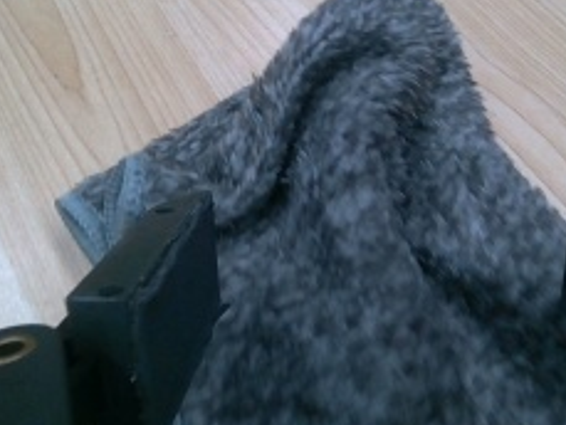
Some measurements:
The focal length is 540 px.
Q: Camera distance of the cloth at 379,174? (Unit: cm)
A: 15.3
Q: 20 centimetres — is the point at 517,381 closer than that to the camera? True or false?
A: True
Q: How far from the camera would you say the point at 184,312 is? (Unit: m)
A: 0.084
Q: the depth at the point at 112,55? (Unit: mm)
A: 195
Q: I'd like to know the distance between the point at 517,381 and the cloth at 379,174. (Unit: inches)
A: 2.6
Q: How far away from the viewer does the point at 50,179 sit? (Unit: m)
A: 0.173
